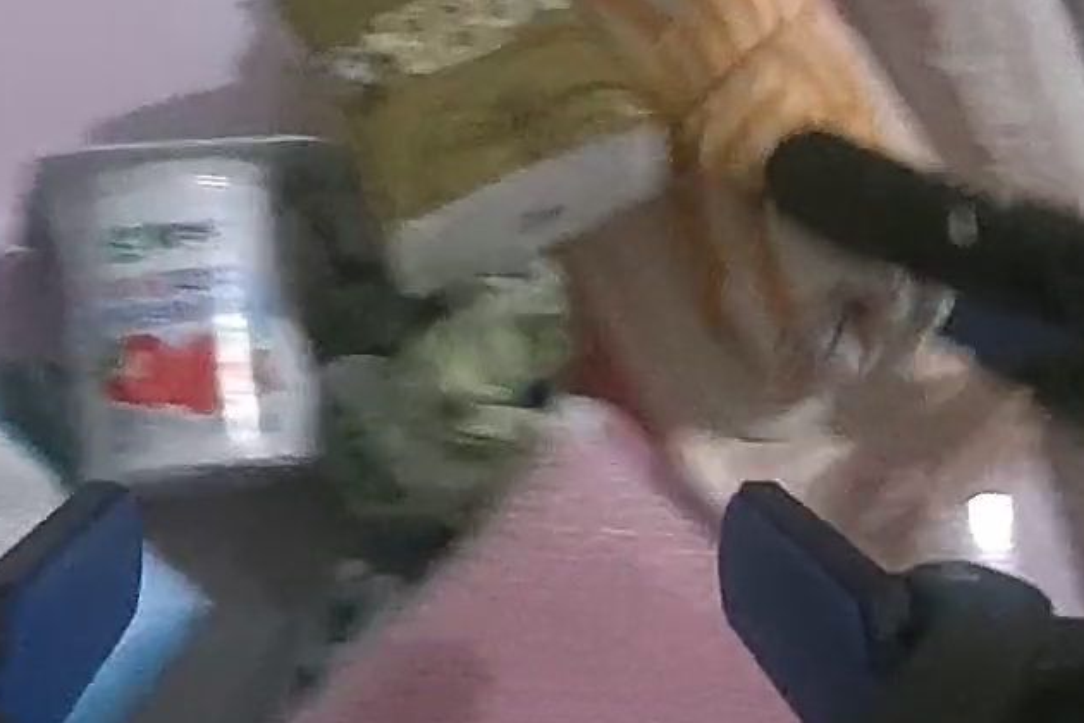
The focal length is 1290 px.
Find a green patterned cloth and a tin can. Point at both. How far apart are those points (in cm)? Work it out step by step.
Green patterned cloth: pixel (443, 383), depth ≈ 22.1 cm
Tin can: pixel (184, 317), depth ≈ 23.1 cm
Difference across the image ≈ 4.8 cm
Depth difference = 23.1 - 22.1 = 1.0 cm
Straight-line distance = √(difference across the image² + depth difference²) = √(4.8² + 1.0²) = 4.9 cm
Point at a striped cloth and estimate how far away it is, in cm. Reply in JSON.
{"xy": [735, 49], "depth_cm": 23.5}
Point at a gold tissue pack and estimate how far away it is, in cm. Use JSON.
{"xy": [489, 85], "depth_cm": 23.6}
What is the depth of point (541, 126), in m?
0.229
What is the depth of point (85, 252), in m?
0.235
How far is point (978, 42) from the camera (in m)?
0.347
